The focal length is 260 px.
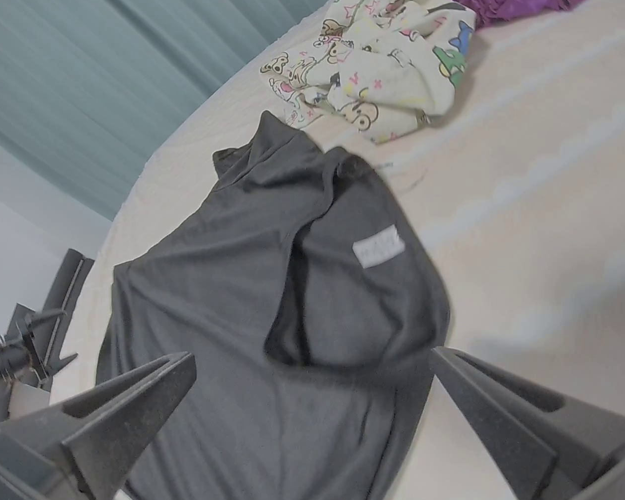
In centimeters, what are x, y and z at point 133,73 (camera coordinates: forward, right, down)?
(114.5, -109.1, -105.5)

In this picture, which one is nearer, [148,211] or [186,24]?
[148,211]

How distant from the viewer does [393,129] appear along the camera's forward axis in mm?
203

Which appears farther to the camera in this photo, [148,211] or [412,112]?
[148,211]

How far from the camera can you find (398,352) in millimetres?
134

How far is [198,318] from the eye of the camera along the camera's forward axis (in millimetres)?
261

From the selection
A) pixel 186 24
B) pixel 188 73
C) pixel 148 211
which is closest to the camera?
pixel 148 211

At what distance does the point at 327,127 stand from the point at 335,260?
0.596ft

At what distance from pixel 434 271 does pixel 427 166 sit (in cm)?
8.6

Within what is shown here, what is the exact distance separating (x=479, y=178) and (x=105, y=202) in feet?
8.996

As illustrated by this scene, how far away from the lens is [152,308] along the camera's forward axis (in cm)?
34.8

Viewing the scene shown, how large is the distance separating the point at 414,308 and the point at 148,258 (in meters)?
0.462

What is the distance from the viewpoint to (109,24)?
869 mm

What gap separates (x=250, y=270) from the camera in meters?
0.248

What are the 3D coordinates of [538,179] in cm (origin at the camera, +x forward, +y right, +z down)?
(12.7, 14.2, -4.1)

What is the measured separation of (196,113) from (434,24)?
116.0 cm

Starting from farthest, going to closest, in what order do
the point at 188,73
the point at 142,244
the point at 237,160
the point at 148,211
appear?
the point at 188,73, the point at 148,211, the point at 142,244, the point at 237,160

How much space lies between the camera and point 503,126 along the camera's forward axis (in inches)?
6.07

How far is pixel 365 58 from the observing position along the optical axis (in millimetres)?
181

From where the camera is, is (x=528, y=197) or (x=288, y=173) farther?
(x=288, y=173)

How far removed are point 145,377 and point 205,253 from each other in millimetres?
265

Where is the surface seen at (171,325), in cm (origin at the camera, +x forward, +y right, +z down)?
(29.4, -17.5, 9.7)

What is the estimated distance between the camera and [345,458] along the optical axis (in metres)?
0.123
